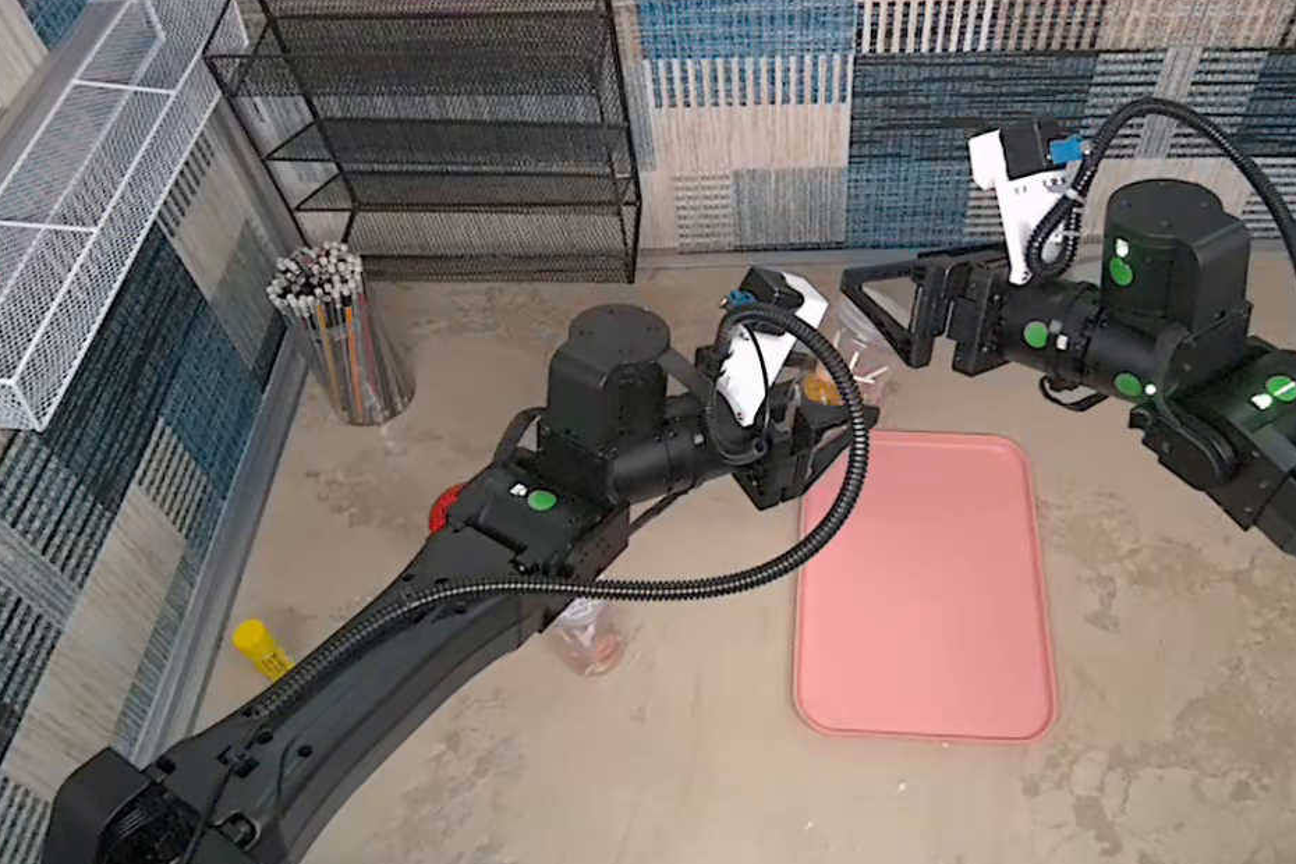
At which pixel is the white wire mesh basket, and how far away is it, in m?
(0, 337), 0.716 m
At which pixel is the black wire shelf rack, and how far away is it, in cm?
(420, 121), 111.8 cm
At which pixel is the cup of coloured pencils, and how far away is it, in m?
(372, 378), 1.047 m
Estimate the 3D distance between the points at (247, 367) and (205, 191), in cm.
19.3
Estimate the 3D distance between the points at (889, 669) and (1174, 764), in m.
0.24
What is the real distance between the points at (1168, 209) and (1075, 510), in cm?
54.0
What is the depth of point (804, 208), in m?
1.23
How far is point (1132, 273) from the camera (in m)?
0.54
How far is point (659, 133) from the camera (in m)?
1.14
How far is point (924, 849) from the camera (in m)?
0.82
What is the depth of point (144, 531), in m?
0.95
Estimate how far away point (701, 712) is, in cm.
89.8
